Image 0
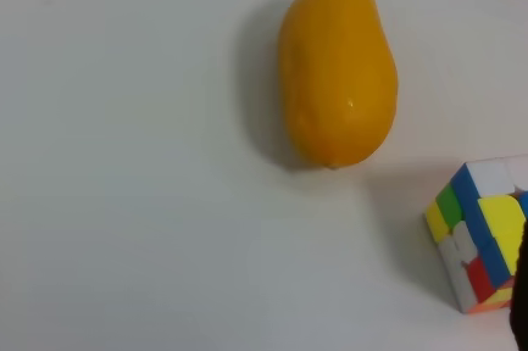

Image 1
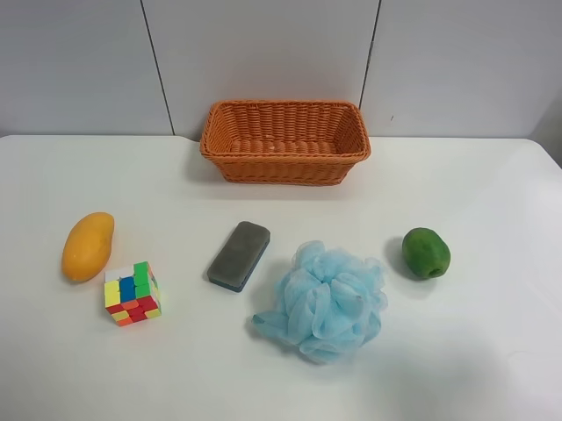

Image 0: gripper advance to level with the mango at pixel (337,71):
163 millimetres
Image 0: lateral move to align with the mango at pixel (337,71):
55 millimetres to the right
